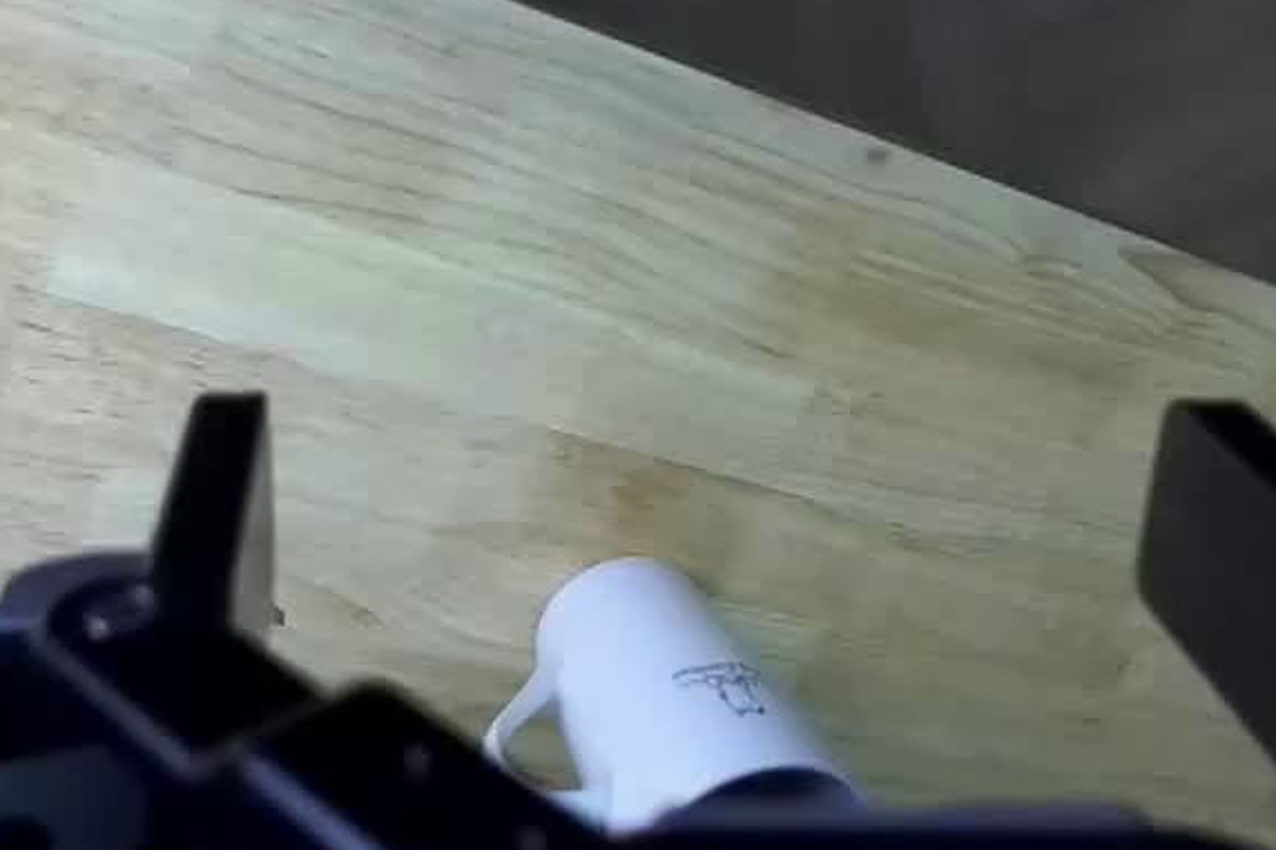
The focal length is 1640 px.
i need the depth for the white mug roughly 538 mm
